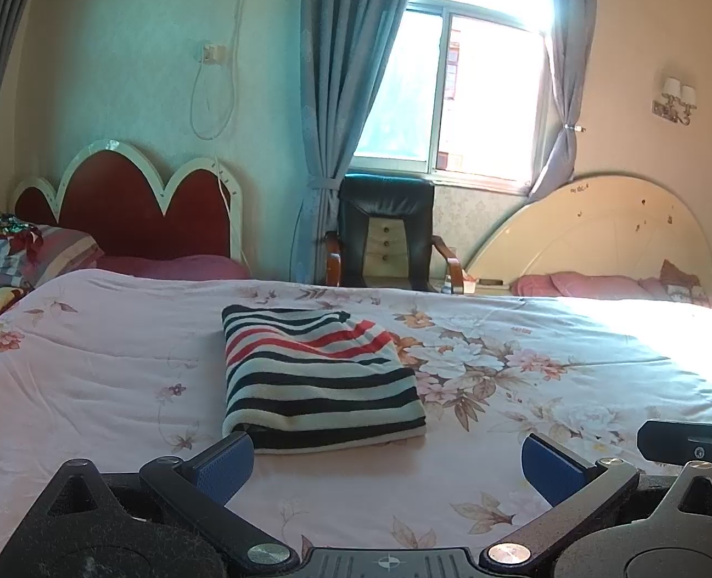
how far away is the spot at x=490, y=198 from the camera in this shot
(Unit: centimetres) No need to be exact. About 198 centimetres from the camera.
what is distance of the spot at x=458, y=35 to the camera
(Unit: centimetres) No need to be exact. Roughly 171 centimetres.
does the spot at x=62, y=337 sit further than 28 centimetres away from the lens Yes.
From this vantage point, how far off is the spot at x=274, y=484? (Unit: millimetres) About 342 millimetres.
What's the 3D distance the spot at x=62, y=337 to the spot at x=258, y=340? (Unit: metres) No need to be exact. Around 0.34 metres.
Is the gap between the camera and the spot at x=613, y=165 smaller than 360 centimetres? Yes.
